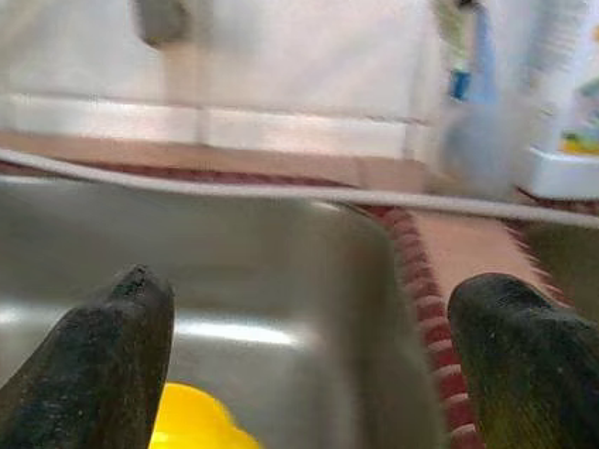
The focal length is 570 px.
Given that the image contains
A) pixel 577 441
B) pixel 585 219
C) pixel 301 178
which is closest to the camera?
pixel 577 441

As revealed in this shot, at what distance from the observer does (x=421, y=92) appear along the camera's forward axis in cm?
52.2

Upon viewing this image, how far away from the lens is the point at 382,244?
16.43 inches

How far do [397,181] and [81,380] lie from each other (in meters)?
0.45

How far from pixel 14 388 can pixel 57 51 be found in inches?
20.15

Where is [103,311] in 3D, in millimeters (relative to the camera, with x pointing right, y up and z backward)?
(-27, -12, -76)

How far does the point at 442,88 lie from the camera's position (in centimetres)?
43.7

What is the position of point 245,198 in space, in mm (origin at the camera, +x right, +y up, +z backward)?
(-45, 21, -464)

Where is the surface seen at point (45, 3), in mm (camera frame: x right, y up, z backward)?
(-221, 193, -487)

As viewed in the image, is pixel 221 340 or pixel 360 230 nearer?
pixel 360 230

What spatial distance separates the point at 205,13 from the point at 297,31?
0.08 meters

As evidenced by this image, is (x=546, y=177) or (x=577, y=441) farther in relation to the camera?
(x=546, y=177)

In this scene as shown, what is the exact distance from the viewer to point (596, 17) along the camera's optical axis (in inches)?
16.43

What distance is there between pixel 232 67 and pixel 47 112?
0.18 metres

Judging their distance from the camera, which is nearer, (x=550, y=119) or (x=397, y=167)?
(x=550, y=119)

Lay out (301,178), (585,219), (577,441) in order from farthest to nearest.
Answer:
(301,178), (585,219), (577,441)

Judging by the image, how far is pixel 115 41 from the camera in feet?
1.65

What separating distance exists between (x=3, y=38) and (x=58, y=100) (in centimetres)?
6.9

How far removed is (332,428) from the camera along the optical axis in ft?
1.38

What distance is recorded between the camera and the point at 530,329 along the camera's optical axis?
80mm

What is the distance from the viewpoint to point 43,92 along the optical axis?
520 millimetres

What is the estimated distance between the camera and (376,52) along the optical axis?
1.669 feet

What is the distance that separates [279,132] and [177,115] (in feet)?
0.32
